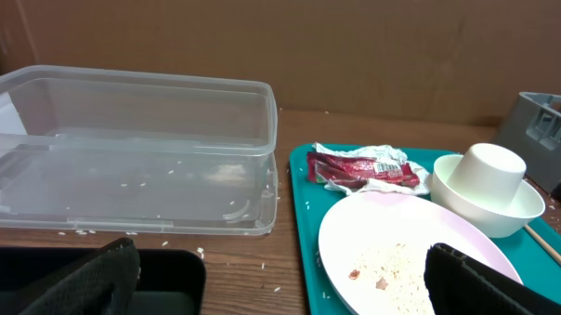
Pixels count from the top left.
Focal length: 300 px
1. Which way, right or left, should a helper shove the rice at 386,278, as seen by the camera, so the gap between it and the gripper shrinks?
left
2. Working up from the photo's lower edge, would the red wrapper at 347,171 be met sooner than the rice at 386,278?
no
